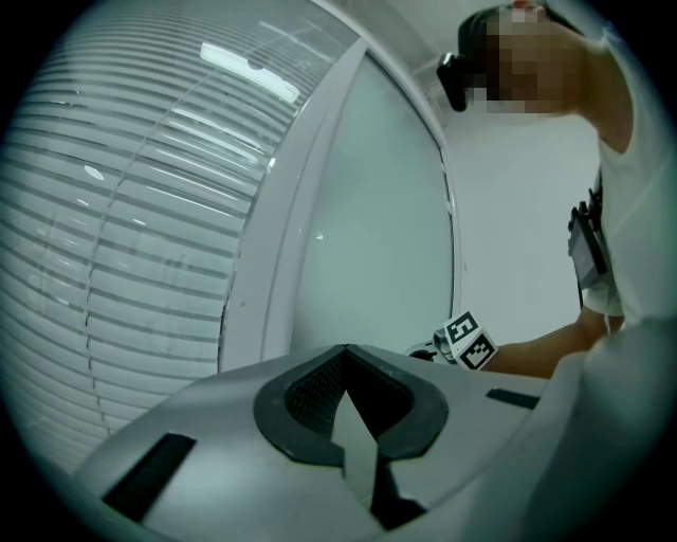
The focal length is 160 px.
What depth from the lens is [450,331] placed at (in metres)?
0.23

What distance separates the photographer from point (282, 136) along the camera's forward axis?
0.18m

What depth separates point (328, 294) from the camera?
0.838 feet

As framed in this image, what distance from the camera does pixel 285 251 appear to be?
0.17m

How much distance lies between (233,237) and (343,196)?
206mm

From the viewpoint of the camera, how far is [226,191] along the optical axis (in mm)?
146

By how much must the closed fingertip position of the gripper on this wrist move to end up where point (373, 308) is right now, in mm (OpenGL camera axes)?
(65, -27, -226)

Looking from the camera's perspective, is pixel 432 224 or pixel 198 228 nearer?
pixel 198 228

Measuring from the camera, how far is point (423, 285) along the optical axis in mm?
522

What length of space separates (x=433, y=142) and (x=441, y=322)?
1.17m

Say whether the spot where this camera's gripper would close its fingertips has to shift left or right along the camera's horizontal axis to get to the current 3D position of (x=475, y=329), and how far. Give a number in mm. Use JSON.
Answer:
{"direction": "right", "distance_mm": 198}

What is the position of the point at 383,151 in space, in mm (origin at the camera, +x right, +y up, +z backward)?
(125, 348, -394)

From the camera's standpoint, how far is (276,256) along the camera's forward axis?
0.548 ft

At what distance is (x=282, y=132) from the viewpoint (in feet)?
0.60

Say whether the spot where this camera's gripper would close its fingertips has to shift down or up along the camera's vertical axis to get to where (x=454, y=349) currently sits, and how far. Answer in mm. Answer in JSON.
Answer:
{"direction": "down", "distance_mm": 66}

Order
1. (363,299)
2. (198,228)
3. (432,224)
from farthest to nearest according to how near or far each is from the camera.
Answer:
(432,224) > (363,299) > (198,228)

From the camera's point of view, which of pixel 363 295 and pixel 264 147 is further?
pixel 363 295

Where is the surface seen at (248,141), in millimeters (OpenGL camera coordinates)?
(-118, 166, -154)

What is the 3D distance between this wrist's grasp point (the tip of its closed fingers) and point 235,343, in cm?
12.0

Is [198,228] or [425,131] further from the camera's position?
[425,131]

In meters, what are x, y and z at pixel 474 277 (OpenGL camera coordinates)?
(0.842, -0.042, -0.832)

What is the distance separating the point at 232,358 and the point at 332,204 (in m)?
0.26

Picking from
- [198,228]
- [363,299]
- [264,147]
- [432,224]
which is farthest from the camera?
[432,224]

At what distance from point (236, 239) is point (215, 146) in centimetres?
11.9

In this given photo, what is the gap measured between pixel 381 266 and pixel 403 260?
110mm

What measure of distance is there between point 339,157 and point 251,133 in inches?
6.98

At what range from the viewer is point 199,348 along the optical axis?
125 mm
